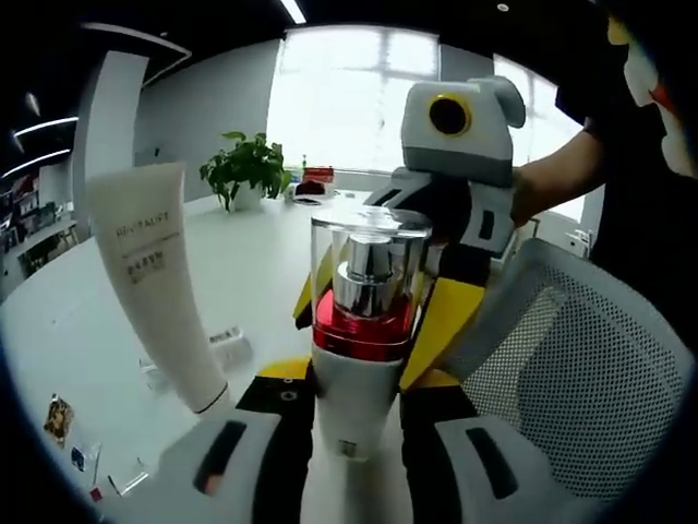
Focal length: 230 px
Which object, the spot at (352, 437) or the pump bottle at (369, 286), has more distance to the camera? the spot at (352, 437)
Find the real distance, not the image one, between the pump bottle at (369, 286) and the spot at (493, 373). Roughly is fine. 185 mm
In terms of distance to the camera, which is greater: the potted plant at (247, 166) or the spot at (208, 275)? the potted plant at (247, 166)
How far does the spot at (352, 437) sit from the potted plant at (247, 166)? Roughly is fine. 883 mm
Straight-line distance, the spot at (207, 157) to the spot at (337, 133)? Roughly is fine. 1559 mm
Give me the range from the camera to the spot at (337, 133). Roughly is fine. 2111 mm
